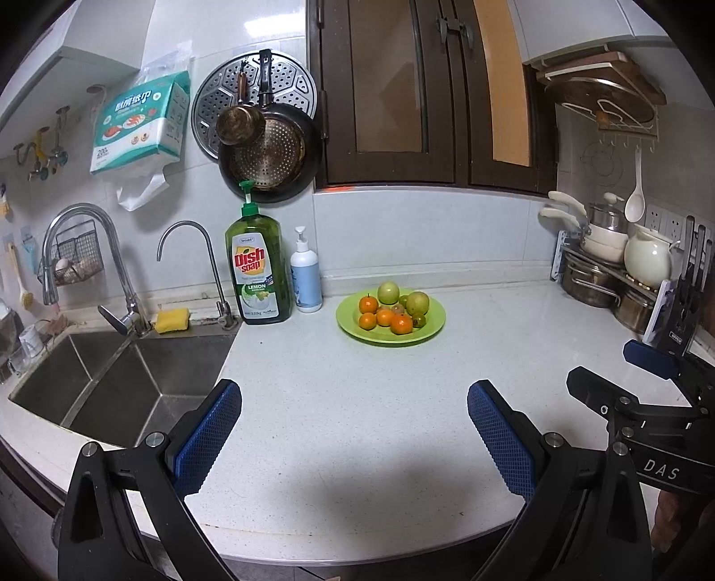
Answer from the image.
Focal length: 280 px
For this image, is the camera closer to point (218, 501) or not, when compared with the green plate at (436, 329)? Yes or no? Yes.
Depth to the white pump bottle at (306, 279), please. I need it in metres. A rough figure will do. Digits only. 0.57
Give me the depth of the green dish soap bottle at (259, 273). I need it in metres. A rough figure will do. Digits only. 0.51
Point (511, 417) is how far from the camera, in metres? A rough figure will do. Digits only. 0.08
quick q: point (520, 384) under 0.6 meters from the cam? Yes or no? Yes.
